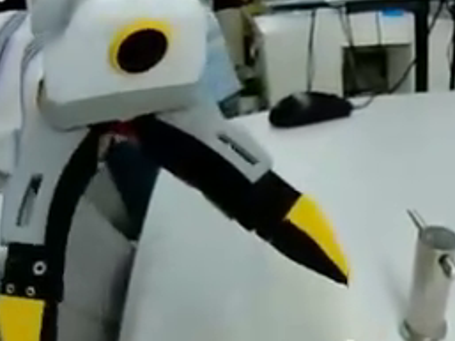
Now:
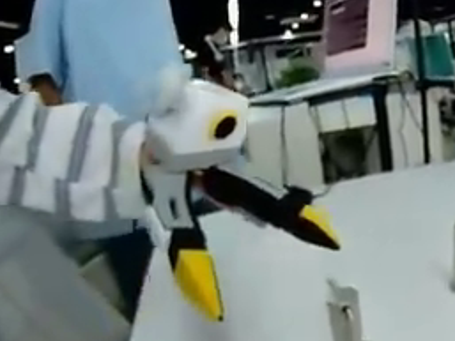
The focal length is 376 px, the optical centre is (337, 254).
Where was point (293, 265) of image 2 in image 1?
[335, 185]
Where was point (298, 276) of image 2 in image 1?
[343, 199]
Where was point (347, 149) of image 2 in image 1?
[365, 69]
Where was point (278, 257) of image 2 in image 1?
[316, 173]
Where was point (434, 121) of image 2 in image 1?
out of view
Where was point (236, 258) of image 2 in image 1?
hidden
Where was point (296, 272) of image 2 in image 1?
[340, 194]
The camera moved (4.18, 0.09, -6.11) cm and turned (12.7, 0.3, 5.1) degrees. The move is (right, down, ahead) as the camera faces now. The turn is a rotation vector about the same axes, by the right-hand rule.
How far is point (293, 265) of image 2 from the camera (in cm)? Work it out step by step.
Same point in image 1: (335, 185)
Lens distortion: small
Without the rotation = (335, 185) rotated by (-12.7, -0.3, -5.1) degrees = (331, 270)
Parallax in x = 331 − 293 = 38 px
Pixels from centre = 331 − 337 = -6 px
Depth = (focal length × move right − pixels from centre × move ahead) ÷ parallax = (376 × 4.18 − (-6) × (-6.11)) ÷ 38 = (1571.68 − 36.66) ÷ 38 = 1535.02 ÷ 38 = 40.4 cm
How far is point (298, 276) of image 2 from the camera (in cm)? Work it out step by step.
Same point in image 1: (343, 199)
Lens distortion: small
Without the rotation = (343, 199) rotated by (-12.7, -0.3, -5.1) degrees = (340, 282)
Parallax in x = 340 − 298 = 42 px
Pixels from centre = 340 − 337 = 3 px
Depth = (focal length × move right − pixels from centre × move ahead) ÷ parallax = (376 × 4.18 − 3 × (-6.11)) ÷ 42 = (1571.68 − (-18.33)) ÷ 42 = 1590.01 ÷ 42 = 37.9 cm
